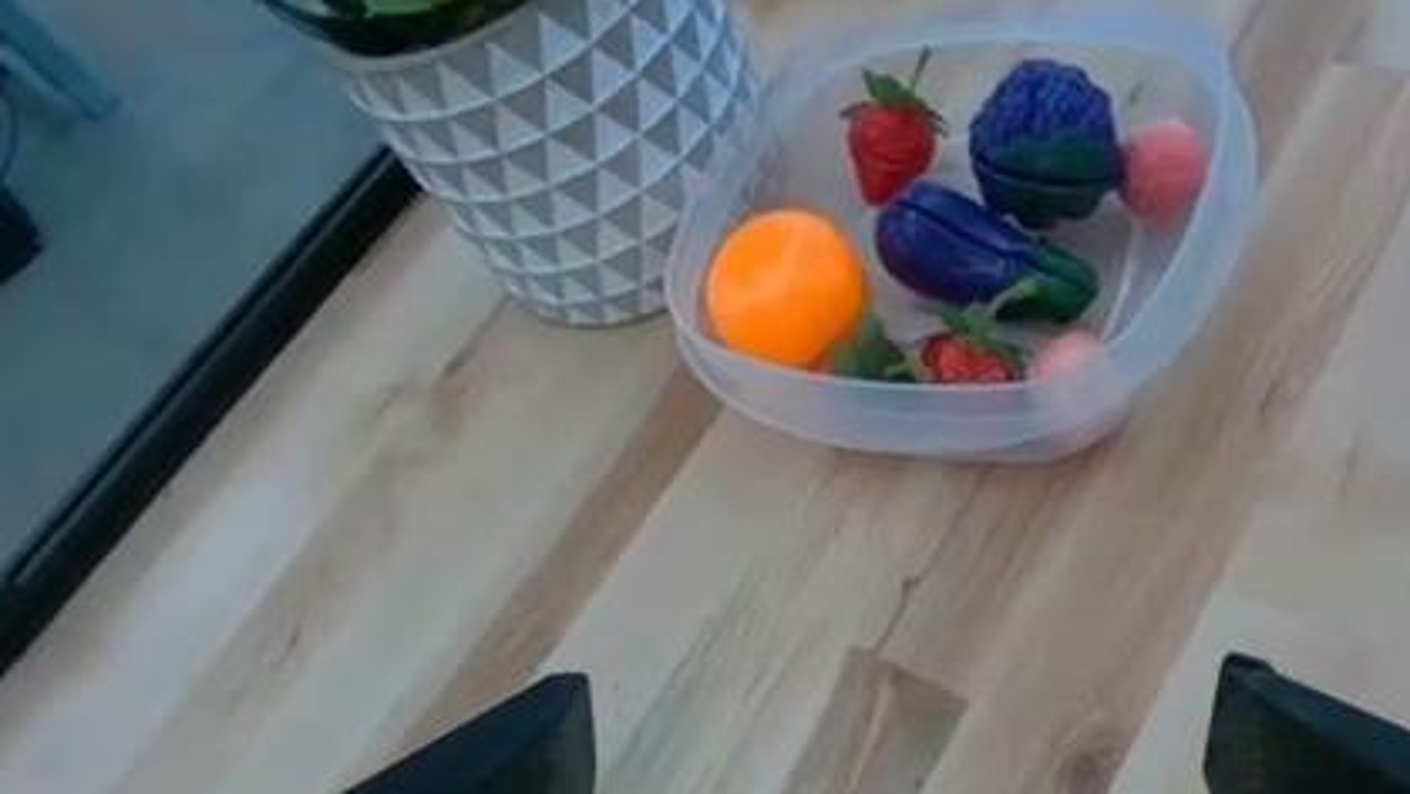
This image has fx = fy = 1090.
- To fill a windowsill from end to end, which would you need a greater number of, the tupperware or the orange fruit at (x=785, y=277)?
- The orange fruit.
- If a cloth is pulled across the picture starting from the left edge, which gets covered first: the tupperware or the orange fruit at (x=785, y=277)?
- The orange fruit.
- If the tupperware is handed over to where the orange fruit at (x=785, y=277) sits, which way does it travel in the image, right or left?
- Left.
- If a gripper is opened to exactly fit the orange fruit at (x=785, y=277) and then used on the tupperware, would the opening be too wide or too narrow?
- Too narrow.
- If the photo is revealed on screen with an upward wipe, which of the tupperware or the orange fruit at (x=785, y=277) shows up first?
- The orange fruit.
